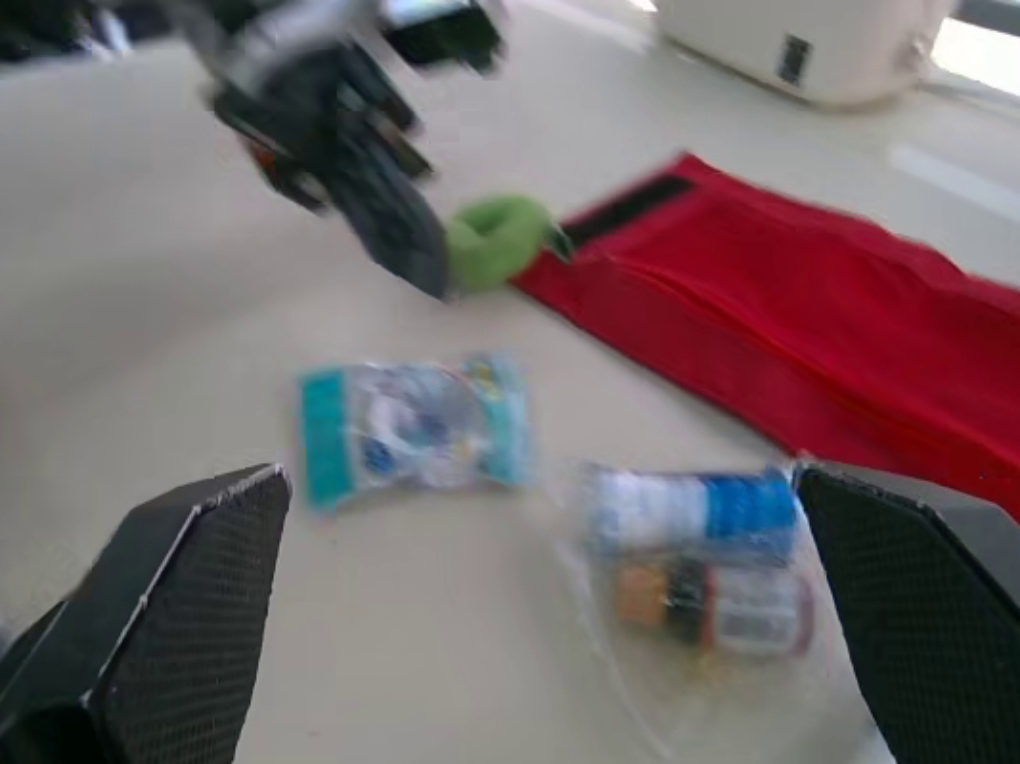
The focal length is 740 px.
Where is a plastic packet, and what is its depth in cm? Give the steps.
Position in the image: (435, 427)
Edges: (304, 440), (527, 416)
Apparent size = √((527 - 304)² + (440 - 416)²) = 224 px
True size ≈ 9.4 cm
Distance from the camera = focal length × true size / apparent size = 740 × 9.4 / 224 = 31.1 cm
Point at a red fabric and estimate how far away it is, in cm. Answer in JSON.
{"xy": [869, 318], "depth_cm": 37.1}
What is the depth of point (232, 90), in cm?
28.1
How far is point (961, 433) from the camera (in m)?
0.304
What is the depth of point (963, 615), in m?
0.068
